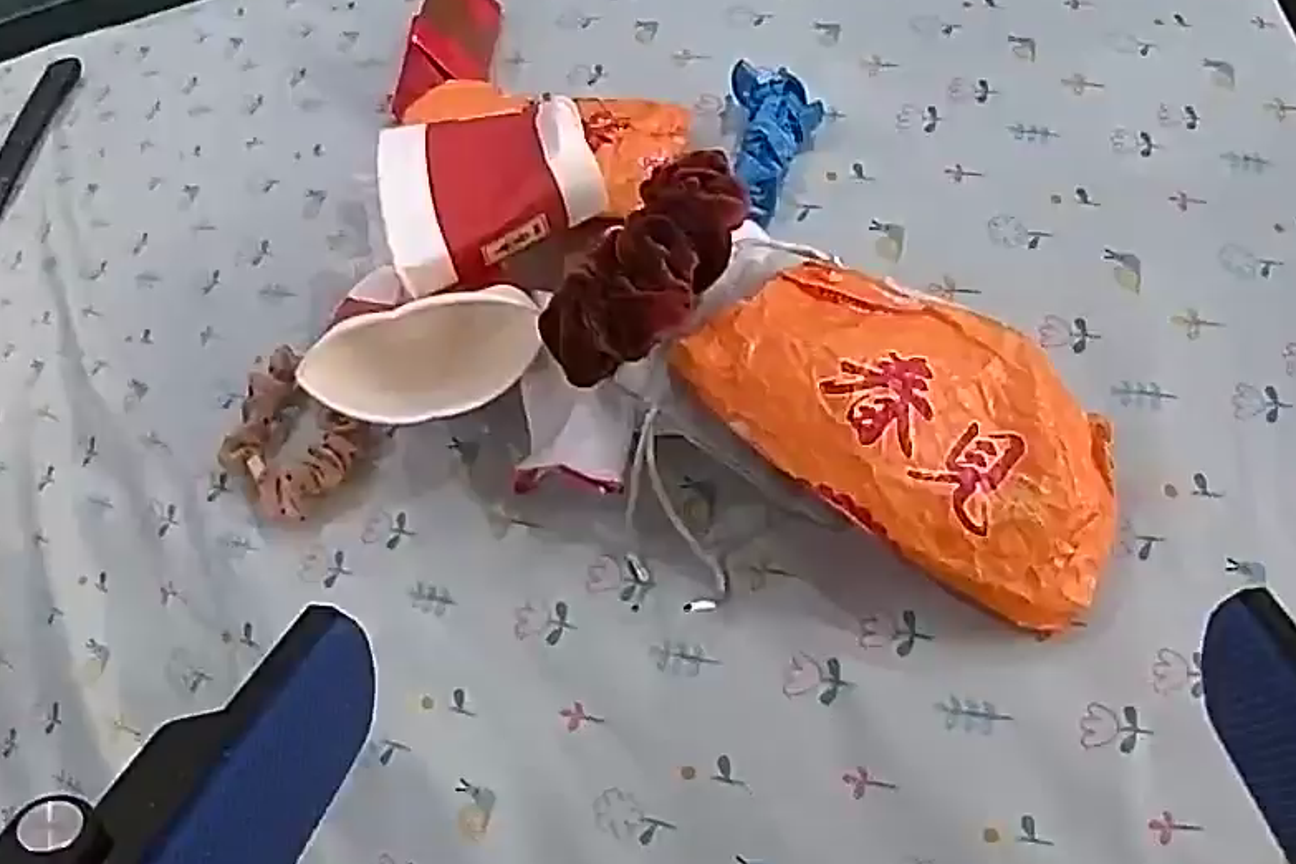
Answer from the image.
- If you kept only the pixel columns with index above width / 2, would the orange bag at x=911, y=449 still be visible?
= yes
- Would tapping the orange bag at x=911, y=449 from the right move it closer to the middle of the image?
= yes
